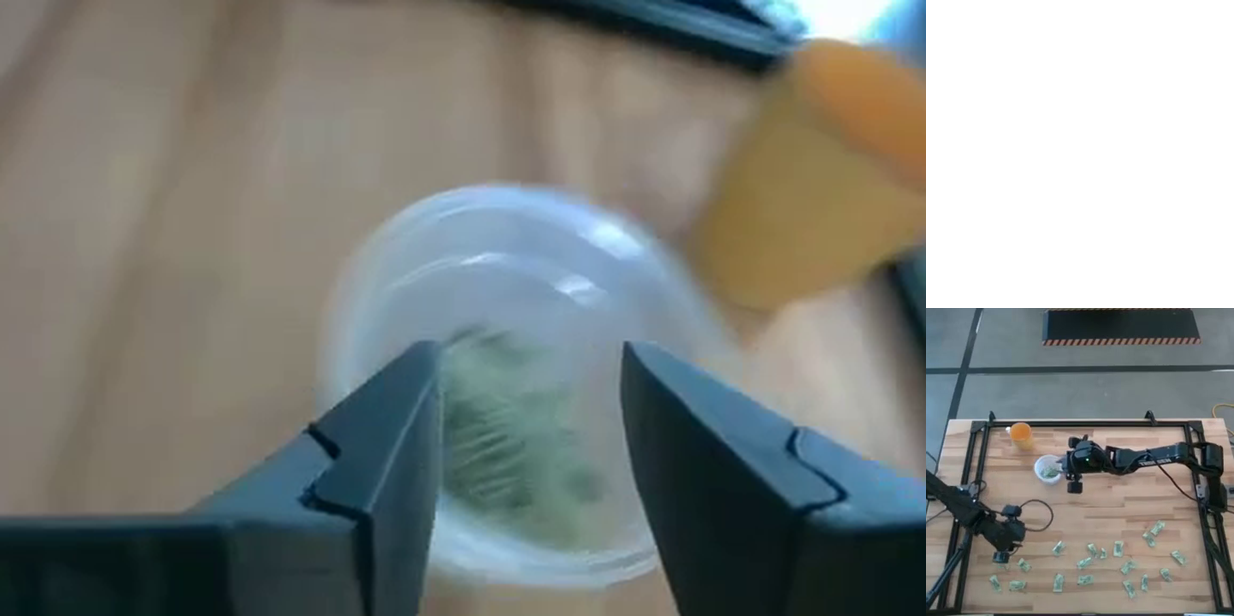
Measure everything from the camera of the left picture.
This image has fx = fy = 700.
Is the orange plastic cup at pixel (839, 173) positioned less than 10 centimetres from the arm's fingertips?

no

